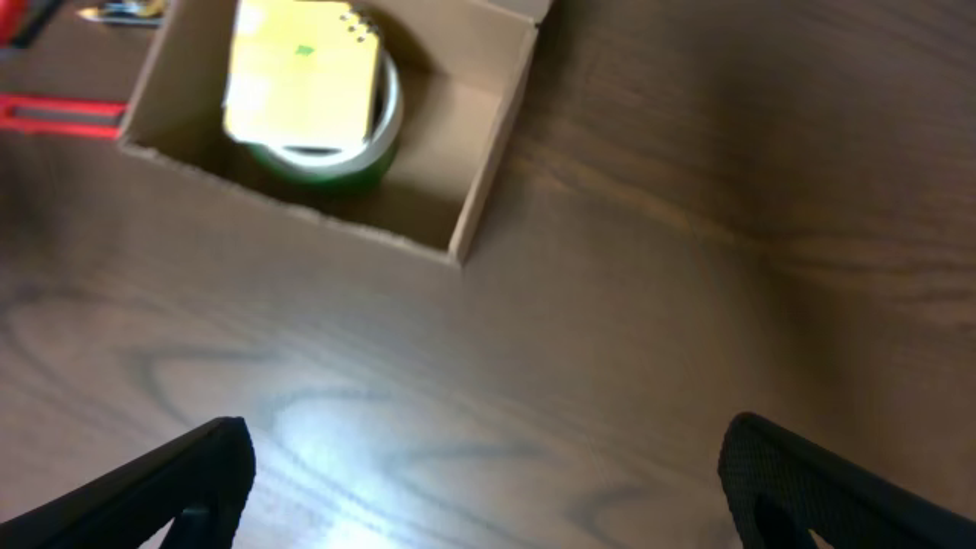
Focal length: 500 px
- the box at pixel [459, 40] offset left or right of the fingertips: 17 mm to the left.
- fingertip plane to the box: 264 mm.
- Vertical fingertip aim correction toward the box (wrist cam): Up.
